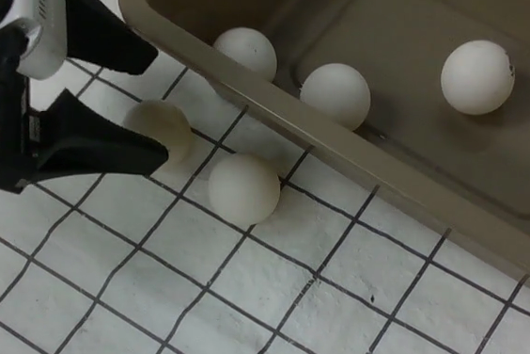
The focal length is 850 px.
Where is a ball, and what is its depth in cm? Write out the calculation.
Pixel: (475, 72)
Opposite edges: (444, 93), (510, 62)
Size in the image = √((510 − 444)² + (93 − 62)²) = 73 px
True size ≈ 3.9 cm
Depth = focal length × true size ÷ size in the image = 850 × 3.9 ÷ 73 = 45.4 cm
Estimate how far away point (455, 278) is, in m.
0.458
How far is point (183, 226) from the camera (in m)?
0.483
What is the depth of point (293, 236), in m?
0.475
